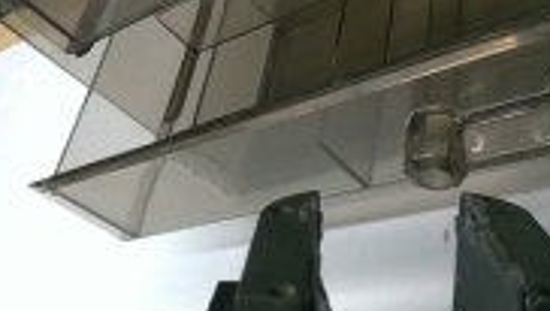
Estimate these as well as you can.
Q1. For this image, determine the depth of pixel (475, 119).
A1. About 106 mm

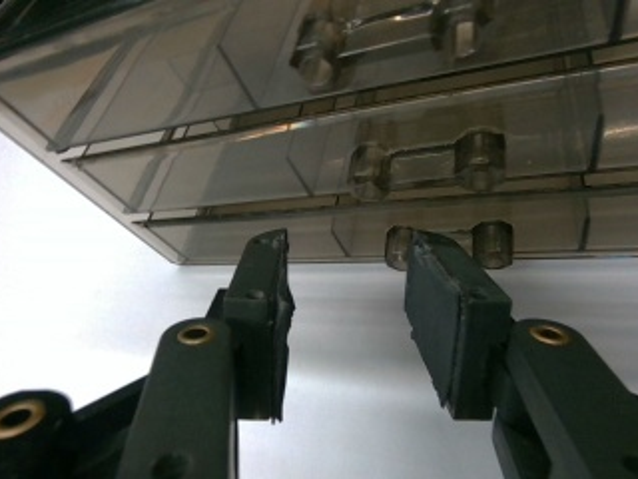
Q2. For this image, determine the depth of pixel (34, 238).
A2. About 248 mm

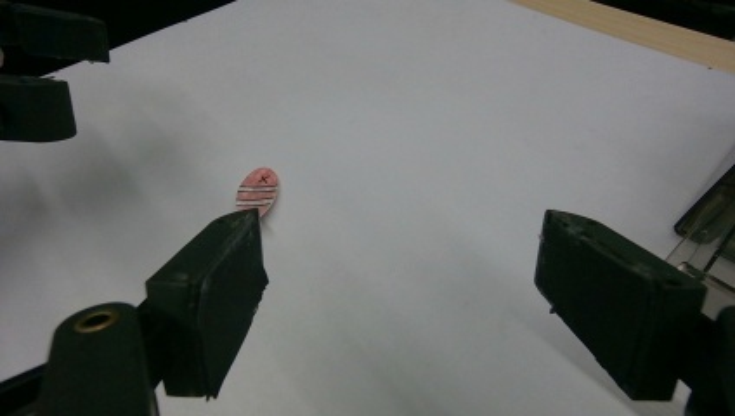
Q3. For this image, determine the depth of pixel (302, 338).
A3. About 178 mm

